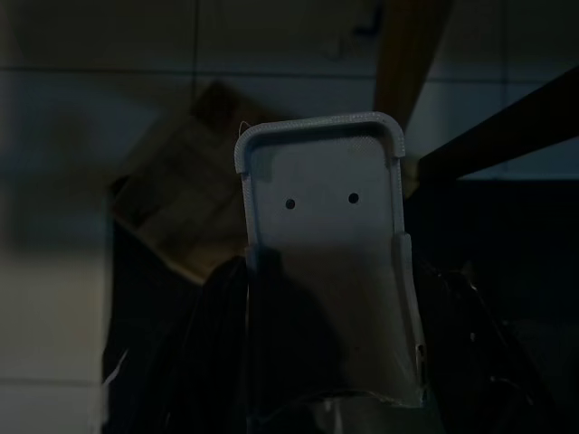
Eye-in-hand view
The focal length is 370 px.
The depth of the point at (394, 384) is 4 inches.
For the point at (248, 186) versus the point at (417, 166), closer to the camera is the point at (248, 186).
The estimated depth of the point at (386, 176) from the camera is 4 inches.
In this image, the depth of the point at (422, 287) is roughly 4 inches.
Seen from the camera, the point at (285, 189) lies at a depth of 4 inches.
Measured in 3D, the distance from the point at (417, 166) to the point at (416, 309) is 24 inches.
From the look of it, the point at (416, 309) is 4 inches from the camera.
